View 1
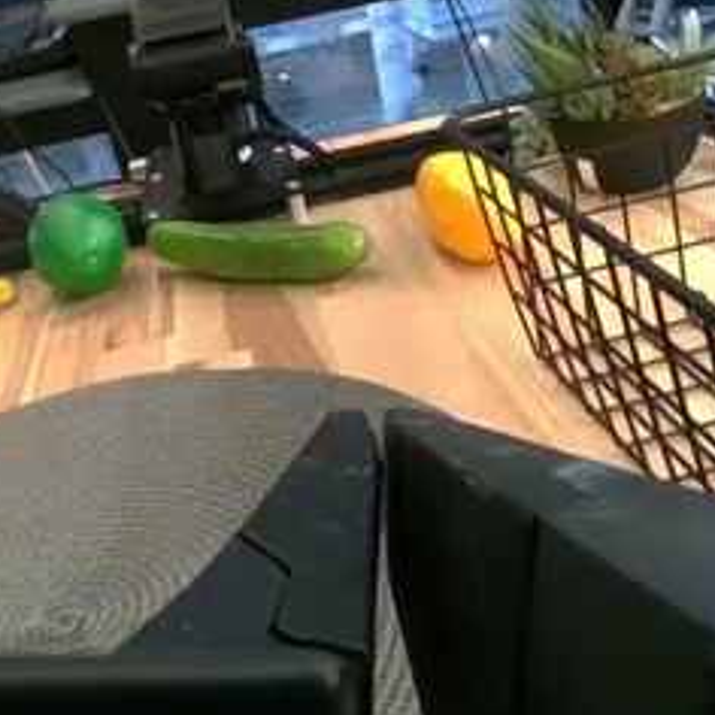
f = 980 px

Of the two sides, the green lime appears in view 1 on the left.
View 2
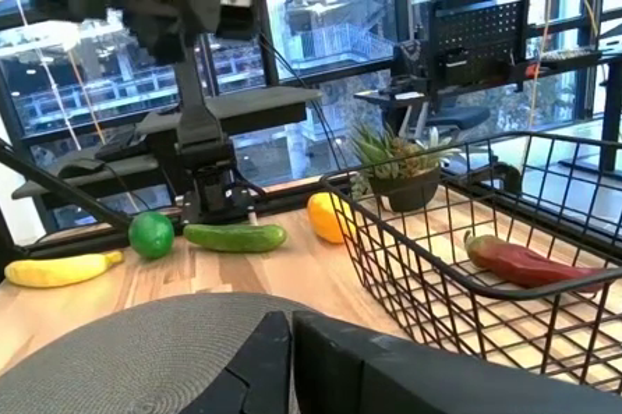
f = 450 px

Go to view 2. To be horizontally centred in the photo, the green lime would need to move right.
